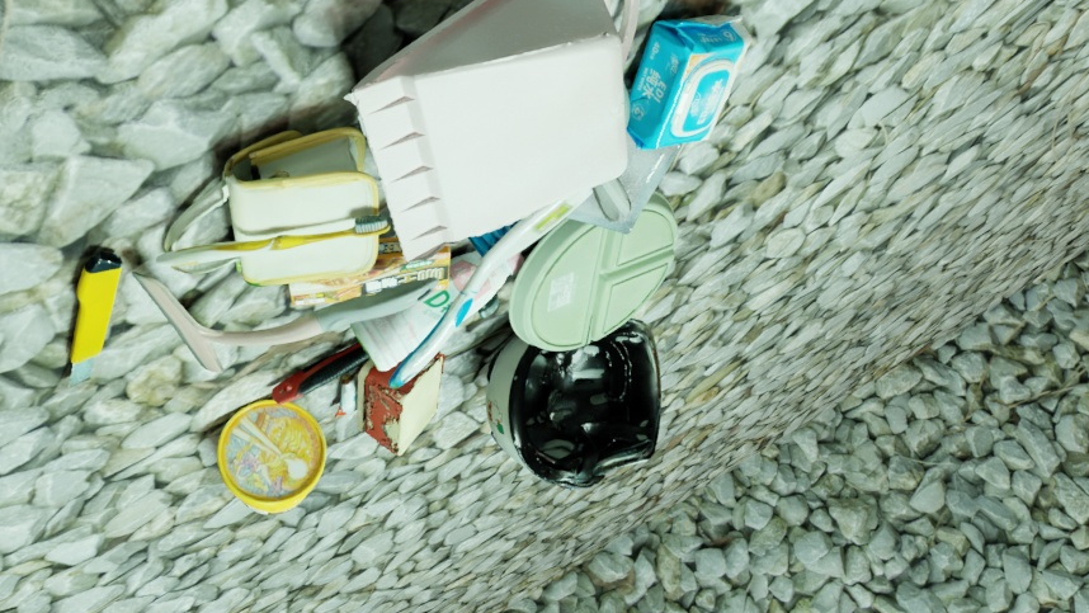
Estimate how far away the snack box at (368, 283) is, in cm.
111.1
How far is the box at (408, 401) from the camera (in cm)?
136.8
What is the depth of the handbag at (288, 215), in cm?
97.8
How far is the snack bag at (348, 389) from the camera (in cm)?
137.7
